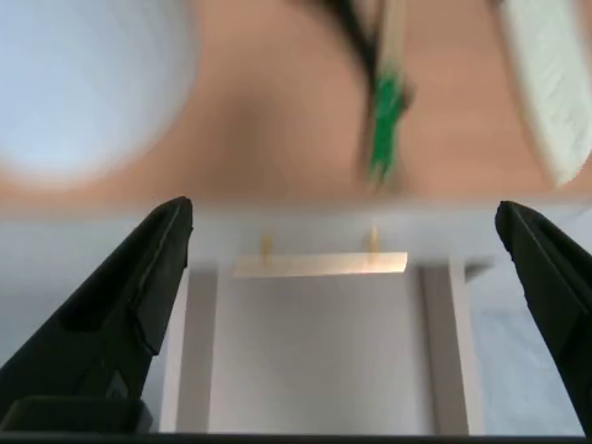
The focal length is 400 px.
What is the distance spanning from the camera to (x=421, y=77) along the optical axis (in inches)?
9.25

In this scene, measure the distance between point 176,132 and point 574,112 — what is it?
22.2 centimetres

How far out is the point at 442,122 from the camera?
0.733 feet

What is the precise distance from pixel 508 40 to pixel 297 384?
0.497 m

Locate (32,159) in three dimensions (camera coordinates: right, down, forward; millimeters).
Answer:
(-130, -31, 205)

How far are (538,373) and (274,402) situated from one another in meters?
0.632

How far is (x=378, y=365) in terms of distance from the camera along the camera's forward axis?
56.3 cm

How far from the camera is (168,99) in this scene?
238mm

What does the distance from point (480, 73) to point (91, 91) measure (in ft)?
0.697

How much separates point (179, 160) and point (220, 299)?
0.406 meters

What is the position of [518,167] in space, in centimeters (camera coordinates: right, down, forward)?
(12.0, -3.0, 21.1)

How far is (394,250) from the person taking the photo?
347 millimetres

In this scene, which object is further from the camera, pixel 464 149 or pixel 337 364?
pixel 337 364

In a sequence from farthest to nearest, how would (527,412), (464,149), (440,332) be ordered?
(527,412)
(440,332)
(464,149)

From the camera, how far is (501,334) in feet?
2.903

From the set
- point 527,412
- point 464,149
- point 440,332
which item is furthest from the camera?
point 527,412

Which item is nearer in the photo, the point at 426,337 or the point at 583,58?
the point at 583,58

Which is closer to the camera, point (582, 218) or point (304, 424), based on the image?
point (582, 218)

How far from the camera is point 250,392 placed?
22.74 inches

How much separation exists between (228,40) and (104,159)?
10.8 centimetres

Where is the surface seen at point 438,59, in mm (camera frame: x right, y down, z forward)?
(86, -98, 238)

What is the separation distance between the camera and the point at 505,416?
0.830 meters

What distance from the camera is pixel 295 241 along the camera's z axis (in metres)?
0.318
